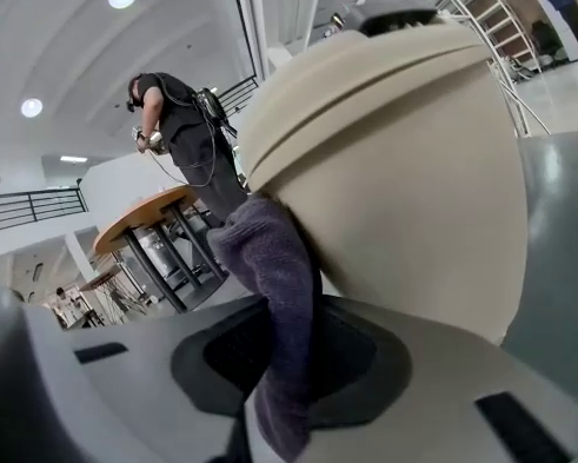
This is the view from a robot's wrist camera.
Q: Point to the cloth.
A: (x=273, y=264)
